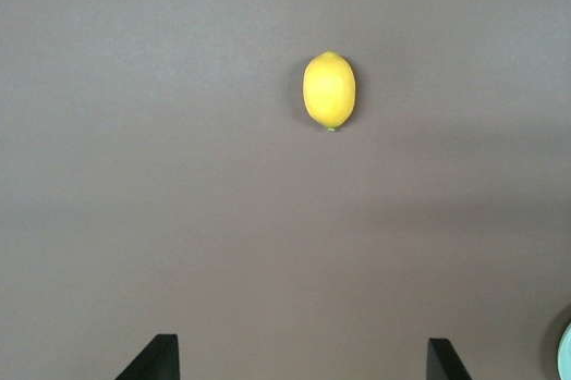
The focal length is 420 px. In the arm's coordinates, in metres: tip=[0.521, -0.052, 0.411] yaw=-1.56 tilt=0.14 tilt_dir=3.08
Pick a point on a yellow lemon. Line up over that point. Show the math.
Yellow lemon: at (329, 90)
Going straight down, the gripper lands at: (325, 175)
Offset right in the picture ~ 0.008 m
Offset up in the picture ~ 0.109 m
Picture right, in the arm's axes = (cos(yaw), sin(yaw)) = (cos(-1.56), sin(-1.56)) = (0.011, -1.000)
Picture up, in the arm's axes = (-sin(yaw), cos(yaw)) = (1.000, 0.011)
Move = offset right * picture right + offset up * picture up = 0.008 * (0.011, -1.000) + 0.109 * (1.000, 0.011) = (0.109, -0.007) m
Target = tip + move = (0.521, -0.052) + (0.109, -0.007) = (0.630, -0.059) m
Length of the move = sqrt(0.109**2 + (-0.007)**2) = 0.109 m
Lined up before moving (within 0.02 m)? 0.109 >= 0.02, so no
